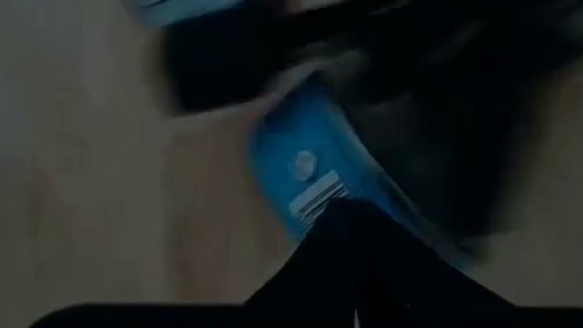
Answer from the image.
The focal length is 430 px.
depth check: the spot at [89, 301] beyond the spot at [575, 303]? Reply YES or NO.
YES.
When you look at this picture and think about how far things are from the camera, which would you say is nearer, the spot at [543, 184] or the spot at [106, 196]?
Going with the spot at [543, 184].
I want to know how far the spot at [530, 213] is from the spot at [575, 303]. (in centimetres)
Just about 3.6 cm.
